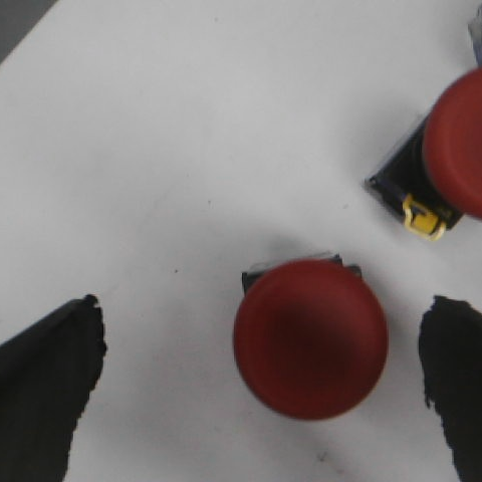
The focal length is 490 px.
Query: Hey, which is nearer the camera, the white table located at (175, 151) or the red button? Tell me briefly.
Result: Looks like the red button.
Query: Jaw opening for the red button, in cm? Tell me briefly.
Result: About 3.8 cm, judging by the image.
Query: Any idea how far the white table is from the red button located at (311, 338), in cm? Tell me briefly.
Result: About 10.7 cm.
